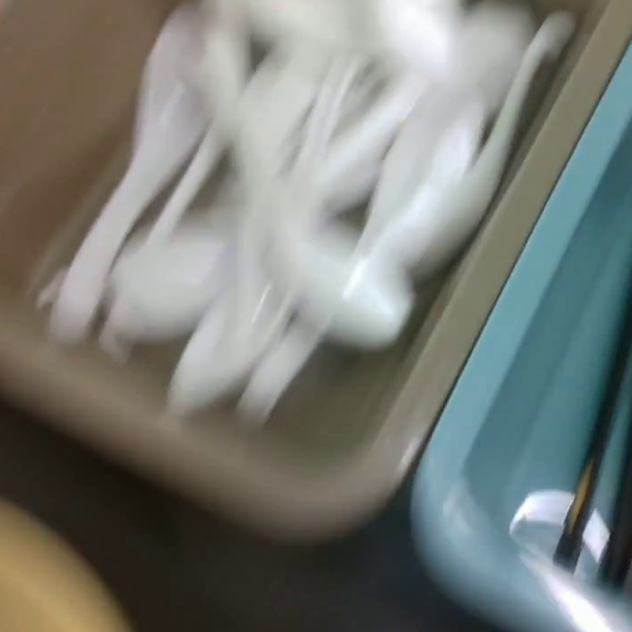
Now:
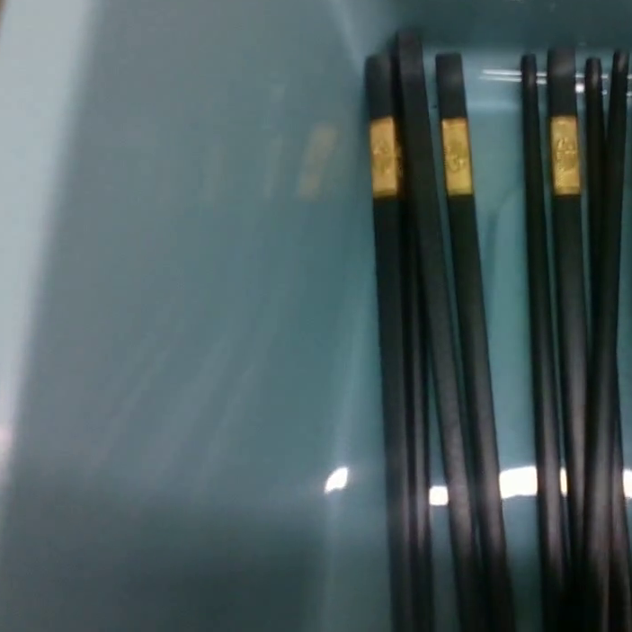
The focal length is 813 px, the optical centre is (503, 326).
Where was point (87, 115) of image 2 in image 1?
[631, 111]
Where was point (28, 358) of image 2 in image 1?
[600, 175]
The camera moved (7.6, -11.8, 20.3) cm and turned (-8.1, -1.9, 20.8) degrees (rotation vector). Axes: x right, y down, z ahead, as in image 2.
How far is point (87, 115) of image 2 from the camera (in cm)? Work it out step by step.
Match in image 1: (631, 111)
Lens distortion: small
Without the rotation = (631, 111) rotated by (8.1, 1.9, -20.8) degrees = (555, -55)
Parallax in x = 555 − 87 = 468 px
Pixels from centre = 555 − 503 = 52 px
Depth = (focal length × move right − pixels from centre × move ahead) / parallax = (813 × 7.6 − 52 × 20.3) / 468 = (6178.8 − 1055.6) / 468 = 5123.2 / 468 = 10.9 cm
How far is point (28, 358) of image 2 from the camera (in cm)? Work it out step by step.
Match in image 1: (600, 175)
Lens distortion: small
Without the rotation = (600, 175) rotated by (8.1, 1.9, -20.8) degrees = (547, 23)
Parallax in x = 547 − 28 = 519 px
Pixels from centre = 547 − 503 = 44 px
Depth = (focal length × move right − pixels from centre × move ahead) / parallax = (813 × 7.6 − 44 × 20.3) / 519 = (6178.8 − 893.2) / 519 = 5285.6 / 519 = 10.2 cm
